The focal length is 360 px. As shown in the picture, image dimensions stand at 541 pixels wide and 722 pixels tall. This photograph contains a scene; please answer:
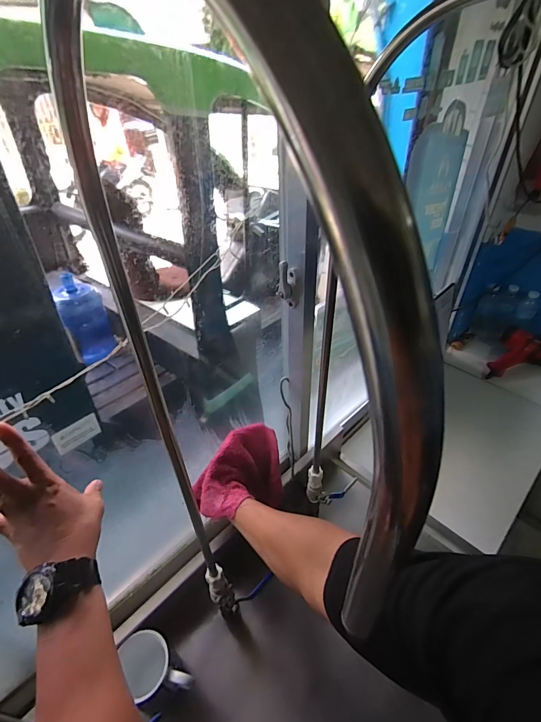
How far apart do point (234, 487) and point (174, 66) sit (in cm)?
59.5

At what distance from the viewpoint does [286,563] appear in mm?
471

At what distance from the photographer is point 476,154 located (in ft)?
3.105

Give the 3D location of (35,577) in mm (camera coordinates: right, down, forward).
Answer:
(-228, 210, 347)

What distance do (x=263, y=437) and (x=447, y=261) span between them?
0.866 meters

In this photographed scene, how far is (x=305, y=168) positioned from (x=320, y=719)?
93.8cm

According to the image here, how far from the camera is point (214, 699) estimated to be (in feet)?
1.968

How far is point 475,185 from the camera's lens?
3.195ft

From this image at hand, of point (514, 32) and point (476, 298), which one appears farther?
point (476, 298)

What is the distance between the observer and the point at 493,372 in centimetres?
121.1

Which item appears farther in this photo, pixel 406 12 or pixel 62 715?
pixel 406 12

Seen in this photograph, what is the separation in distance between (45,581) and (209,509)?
311mm

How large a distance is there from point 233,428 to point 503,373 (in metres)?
0.991

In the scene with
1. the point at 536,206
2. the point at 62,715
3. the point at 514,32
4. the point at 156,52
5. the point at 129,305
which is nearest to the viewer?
the point at 129,305

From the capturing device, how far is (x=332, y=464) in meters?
0.902

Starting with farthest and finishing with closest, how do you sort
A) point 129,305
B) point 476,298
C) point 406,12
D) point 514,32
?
1. point 406,12
2. point 476,298
3. point 514,32
4. point 129,305

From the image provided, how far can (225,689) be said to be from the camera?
2.013 ft

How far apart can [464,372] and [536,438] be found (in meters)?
0.281

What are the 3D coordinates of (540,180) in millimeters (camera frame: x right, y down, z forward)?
(754, -505, 998)

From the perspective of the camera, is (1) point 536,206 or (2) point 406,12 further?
(2) point 406,12

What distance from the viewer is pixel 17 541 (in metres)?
0.384

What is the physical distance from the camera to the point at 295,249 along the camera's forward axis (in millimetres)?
544

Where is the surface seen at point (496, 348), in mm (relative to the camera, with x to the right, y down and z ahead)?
(827, -44, 1307)
